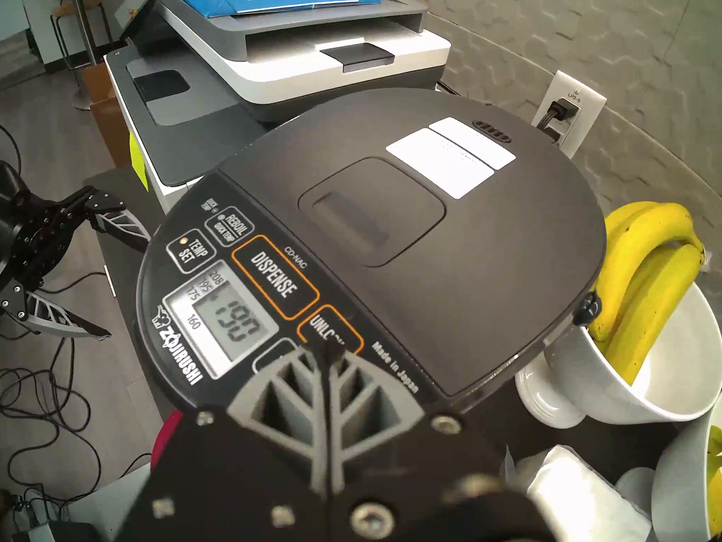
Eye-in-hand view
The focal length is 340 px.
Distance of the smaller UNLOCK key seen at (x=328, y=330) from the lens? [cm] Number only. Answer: 13.4
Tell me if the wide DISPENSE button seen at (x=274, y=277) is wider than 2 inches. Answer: No.
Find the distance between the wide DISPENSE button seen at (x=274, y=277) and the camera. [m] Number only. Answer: 0.146
